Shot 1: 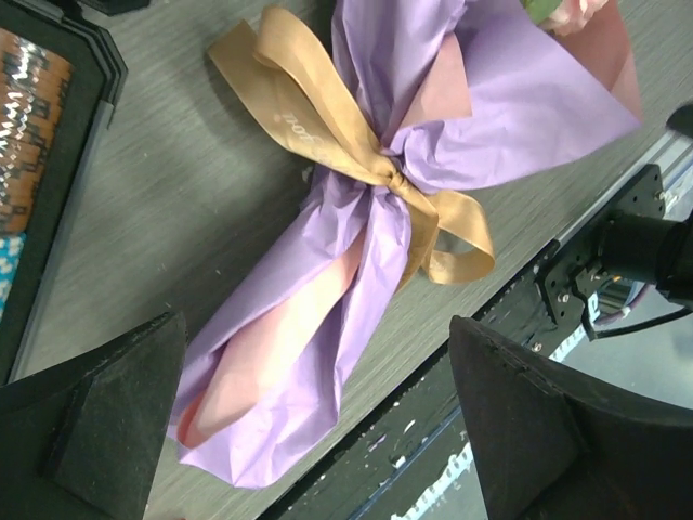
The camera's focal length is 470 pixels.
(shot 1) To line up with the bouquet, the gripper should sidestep right.
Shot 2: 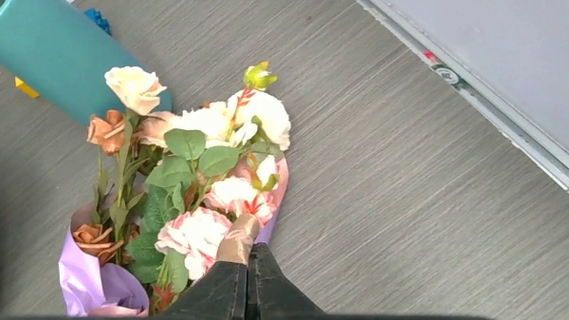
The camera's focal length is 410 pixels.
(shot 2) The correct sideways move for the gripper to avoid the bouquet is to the right.
